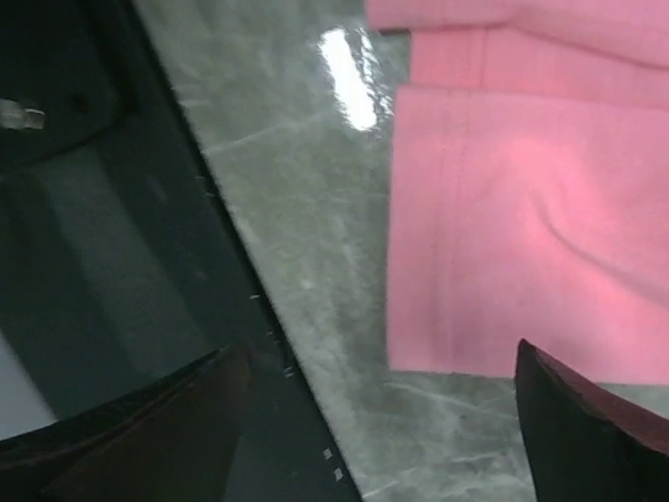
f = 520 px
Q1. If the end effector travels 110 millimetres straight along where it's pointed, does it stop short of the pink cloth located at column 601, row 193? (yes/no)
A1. no

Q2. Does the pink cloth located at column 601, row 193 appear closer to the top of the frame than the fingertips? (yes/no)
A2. yes

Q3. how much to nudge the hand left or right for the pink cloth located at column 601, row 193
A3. right 7.1 centimetres

